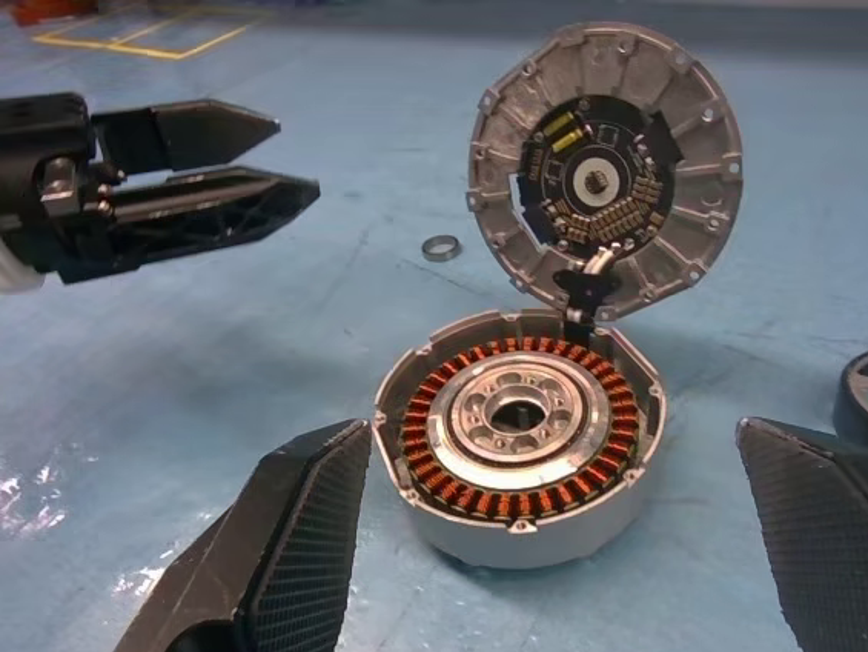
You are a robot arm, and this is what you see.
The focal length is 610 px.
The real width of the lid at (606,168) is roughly 3.6 inches.
